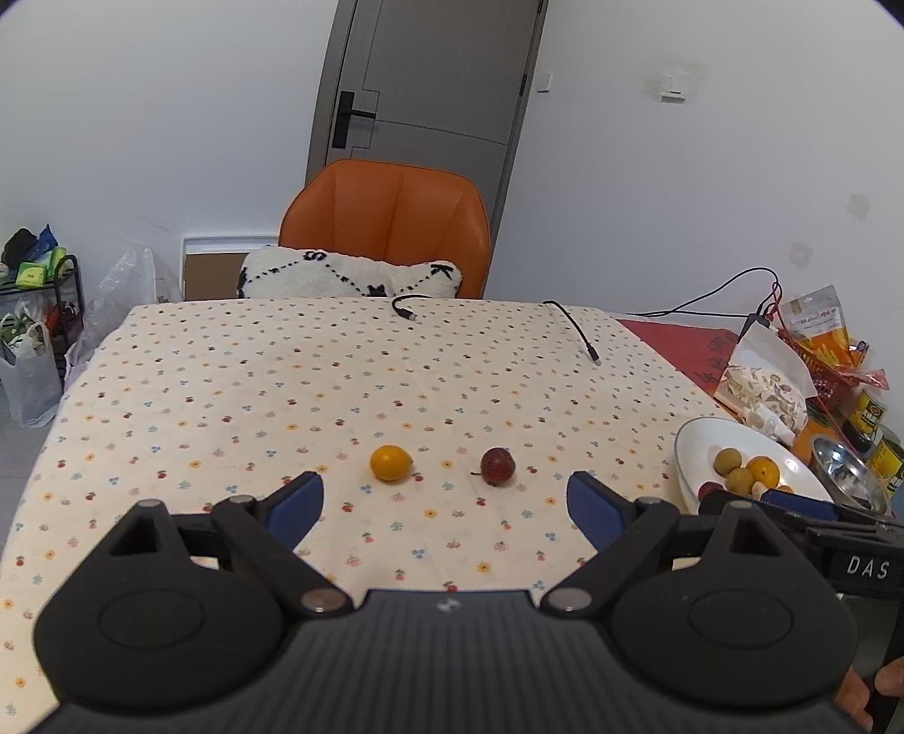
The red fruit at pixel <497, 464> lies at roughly 280 millimeters from the camera.
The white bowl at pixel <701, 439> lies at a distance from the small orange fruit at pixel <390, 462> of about 285 millimeters.
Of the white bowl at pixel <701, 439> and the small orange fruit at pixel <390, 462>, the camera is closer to the small orange fruit.
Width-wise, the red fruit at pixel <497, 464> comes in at 24 millimeters.
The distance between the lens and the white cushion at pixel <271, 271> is 786 millimeters.
